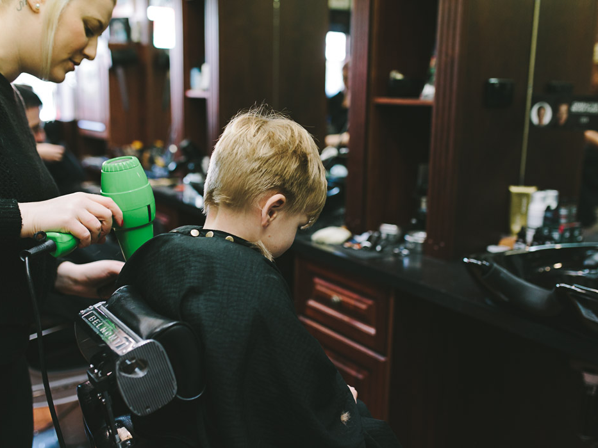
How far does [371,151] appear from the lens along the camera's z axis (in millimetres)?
2384

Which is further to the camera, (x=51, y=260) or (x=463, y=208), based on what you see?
(x=463, y=208)

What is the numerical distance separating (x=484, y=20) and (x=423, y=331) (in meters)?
1.10

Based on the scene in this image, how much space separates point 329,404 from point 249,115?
0.60 meters

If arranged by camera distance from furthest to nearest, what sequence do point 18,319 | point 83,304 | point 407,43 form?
point 407,43 → point 83,304 → point 18,319

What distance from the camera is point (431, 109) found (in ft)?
8.24

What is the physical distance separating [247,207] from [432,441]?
1463 millimetres

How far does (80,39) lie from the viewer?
1.16m

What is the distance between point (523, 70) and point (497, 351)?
1.06 m

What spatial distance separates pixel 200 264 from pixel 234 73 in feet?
8.53

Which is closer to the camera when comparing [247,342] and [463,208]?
[247,342]

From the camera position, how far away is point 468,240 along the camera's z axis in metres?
2.09

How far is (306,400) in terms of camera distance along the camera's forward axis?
3.37ft

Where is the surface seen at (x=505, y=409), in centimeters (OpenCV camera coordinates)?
(81, 73, 226)

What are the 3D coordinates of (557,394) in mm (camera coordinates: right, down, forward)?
(961, 634, 2134)

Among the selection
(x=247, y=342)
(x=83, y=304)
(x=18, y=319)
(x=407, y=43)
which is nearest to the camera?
(x=247, y=342)

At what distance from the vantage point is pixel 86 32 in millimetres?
1190

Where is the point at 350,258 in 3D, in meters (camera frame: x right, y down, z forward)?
(0.19, 0.12, 2.10)

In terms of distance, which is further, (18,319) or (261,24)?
(261,24)

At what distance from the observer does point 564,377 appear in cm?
211

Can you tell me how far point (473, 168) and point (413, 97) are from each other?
1.57 ft

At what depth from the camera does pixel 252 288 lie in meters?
1.00

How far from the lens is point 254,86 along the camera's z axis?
3452 mm
